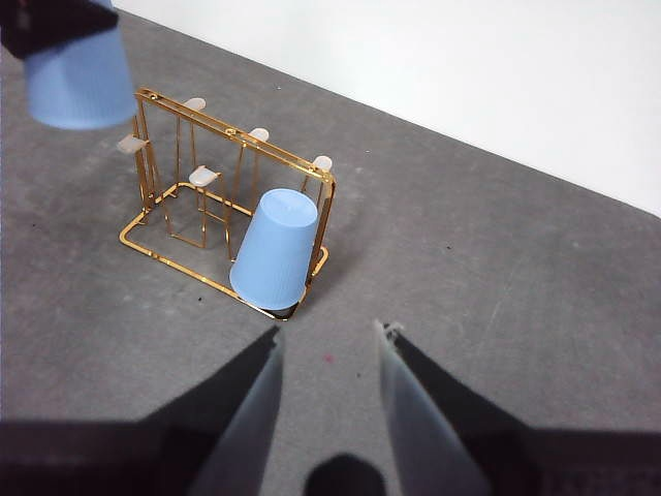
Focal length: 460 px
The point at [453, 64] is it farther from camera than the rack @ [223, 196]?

yes

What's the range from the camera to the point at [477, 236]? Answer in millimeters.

It's roughly 684 millimeters from the lens.

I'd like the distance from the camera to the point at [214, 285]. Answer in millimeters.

Close to 531 millimeters.

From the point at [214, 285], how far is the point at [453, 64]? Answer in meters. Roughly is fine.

Estimated: 0.53 meters.

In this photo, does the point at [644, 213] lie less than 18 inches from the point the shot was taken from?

no

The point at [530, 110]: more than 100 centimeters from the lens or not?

no

